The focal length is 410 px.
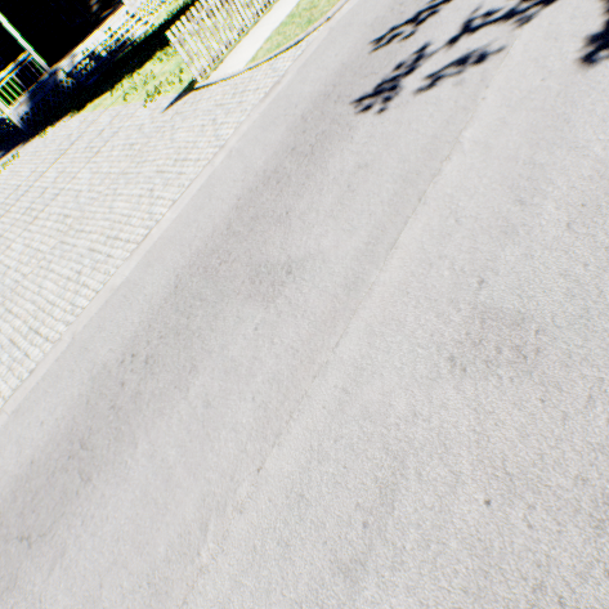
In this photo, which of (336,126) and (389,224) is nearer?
(389,224)

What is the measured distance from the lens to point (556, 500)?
254 cm

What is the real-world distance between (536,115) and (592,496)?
402 cm

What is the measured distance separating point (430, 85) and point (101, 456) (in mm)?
6482

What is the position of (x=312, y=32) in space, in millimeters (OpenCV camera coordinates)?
(175, -5950, 9384)

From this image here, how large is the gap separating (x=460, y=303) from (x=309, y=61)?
23.0 ft

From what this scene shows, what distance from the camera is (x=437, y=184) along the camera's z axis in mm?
4742

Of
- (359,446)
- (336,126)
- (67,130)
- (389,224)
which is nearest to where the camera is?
(359,446)

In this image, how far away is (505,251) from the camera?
380 centimetres

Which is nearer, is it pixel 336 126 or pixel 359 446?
pixel 359 446

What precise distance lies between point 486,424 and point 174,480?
115 inches

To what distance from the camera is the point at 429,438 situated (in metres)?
3.12

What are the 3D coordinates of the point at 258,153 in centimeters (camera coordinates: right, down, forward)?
(-79, -256, 721)

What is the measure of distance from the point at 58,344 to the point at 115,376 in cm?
187

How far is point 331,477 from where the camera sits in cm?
329

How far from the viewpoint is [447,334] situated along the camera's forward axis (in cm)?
357

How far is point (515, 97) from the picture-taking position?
16.4 feet

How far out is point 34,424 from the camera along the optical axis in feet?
18.4

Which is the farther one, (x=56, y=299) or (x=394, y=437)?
(x=56, y=299)

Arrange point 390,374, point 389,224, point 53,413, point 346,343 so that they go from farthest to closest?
point 53,413 > point 389,224 > point 346,343 > point 390,374

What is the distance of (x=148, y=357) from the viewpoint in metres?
5.32

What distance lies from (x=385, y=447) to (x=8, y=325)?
25.6ft

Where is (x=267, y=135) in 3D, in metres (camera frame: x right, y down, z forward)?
(-0.66, -2.96, 7.45)
